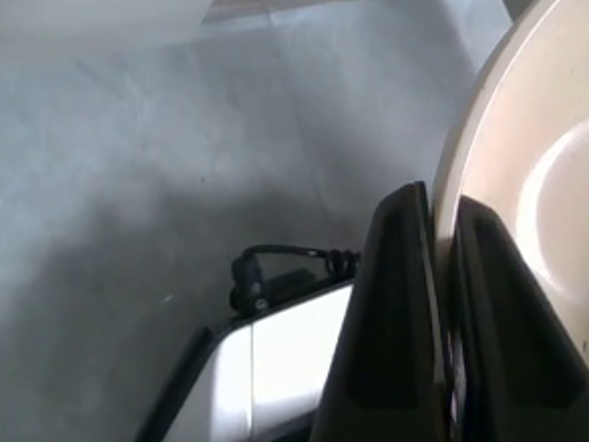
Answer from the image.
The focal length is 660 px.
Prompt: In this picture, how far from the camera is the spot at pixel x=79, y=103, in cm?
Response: I'd estimate 70.8 centimetres.

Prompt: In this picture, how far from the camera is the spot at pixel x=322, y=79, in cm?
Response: I'd estimate 79.2 centimetres.

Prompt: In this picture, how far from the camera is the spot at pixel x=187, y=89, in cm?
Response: I'd estimate 74.4 centimetres.

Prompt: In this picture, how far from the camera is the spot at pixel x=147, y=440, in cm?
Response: I'd estimate 50.9 centimetres.

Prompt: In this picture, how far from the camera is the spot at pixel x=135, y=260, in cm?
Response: I'd estimate 71.7 centimetres.

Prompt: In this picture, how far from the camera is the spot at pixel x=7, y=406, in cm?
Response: I'd estimate 67.6 centimetres.

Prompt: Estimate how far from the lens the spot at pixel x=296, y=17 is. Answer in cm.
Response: Roughly 78.2 centimetres from the viewpoint.

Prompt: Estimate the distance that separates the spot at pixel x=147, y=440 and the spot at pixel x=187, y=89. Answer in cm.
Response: About 38.9 centimetres.

